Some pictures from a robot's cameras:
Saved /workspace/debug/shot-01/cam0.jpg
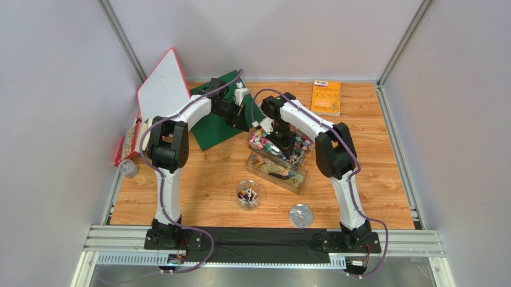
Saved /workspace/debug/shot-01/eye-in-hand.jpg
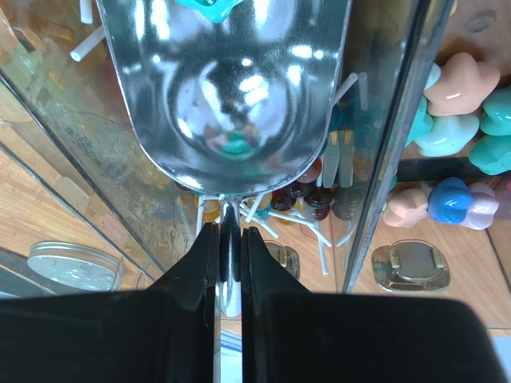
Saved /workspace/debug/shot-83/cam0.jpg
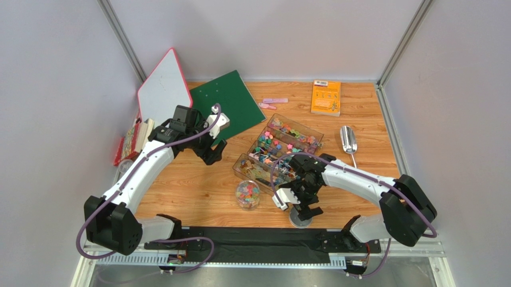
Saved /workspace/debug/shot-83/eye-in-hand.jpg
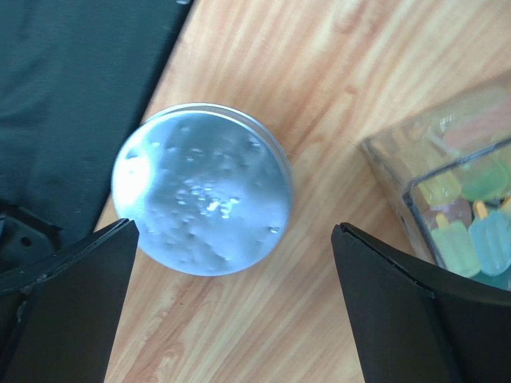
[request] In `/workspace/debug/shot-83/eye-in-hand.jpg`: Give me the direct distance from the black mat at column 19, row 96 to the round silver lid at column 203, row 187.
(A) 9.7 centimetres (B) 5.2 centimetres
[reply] (A)
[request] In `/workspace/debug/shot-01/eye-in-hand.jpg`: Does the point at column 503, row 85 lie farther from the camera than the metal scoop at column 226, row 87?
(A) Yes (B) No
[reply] (A)
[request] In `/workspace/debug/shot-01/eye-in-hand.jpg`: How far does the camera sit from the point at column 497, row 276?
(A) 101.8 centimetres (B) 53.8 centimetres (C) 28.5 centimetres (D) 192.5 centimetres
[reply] (C)
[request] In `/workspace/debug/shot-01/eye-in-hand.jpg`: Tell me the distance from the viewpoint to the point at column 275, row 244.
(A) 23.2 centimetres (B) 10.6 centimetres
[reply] (A)
